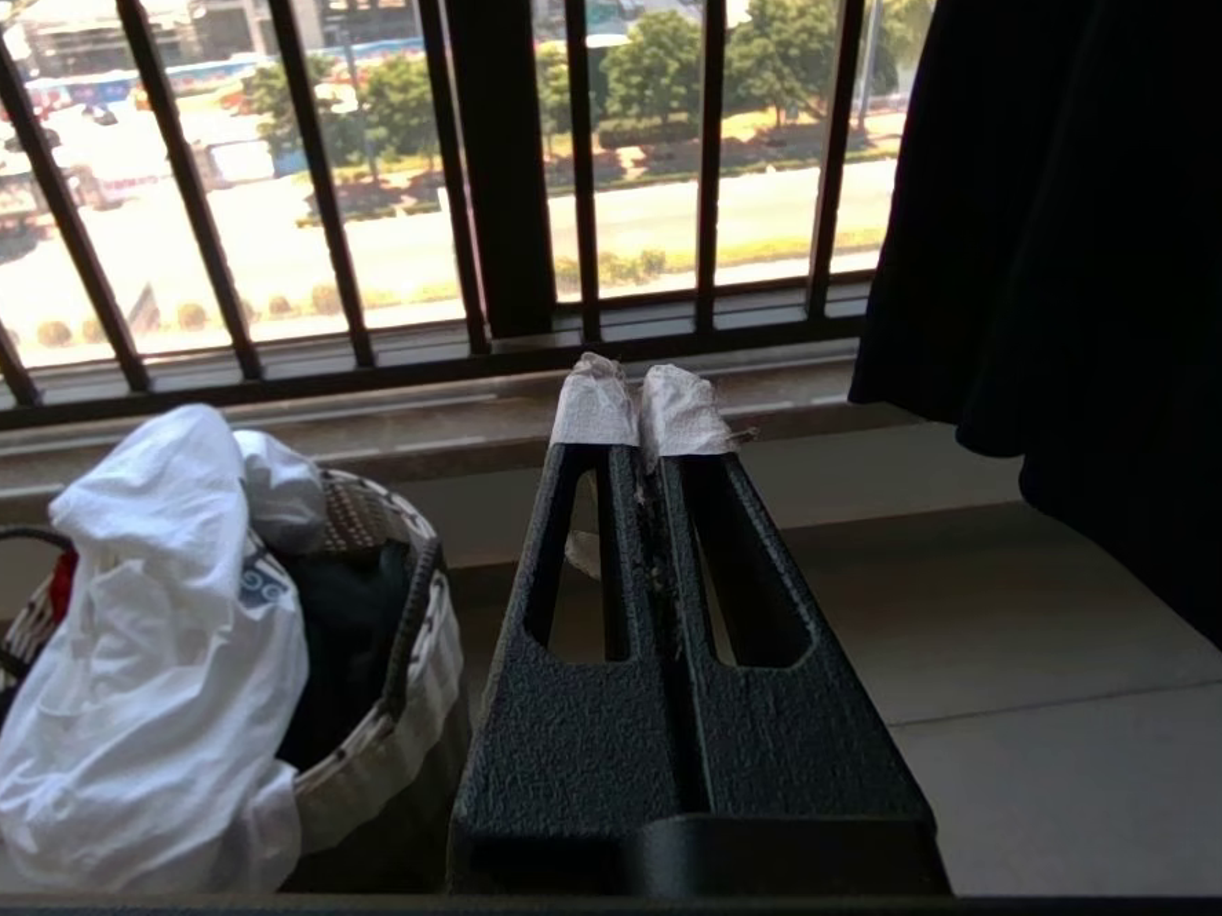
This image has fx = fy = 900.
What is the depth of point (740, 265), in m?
0.98
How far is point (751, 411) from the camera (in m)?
0.97
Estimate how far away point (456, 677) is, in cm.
73.8
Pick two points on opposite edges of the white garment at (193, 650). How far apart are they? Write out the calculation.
Physical span ≈ 19.4 cm
Endpoints: (49, 644), (306, 656)
Span in pixels = √((306 - 49)² + (656 - 644)²) = 257 px
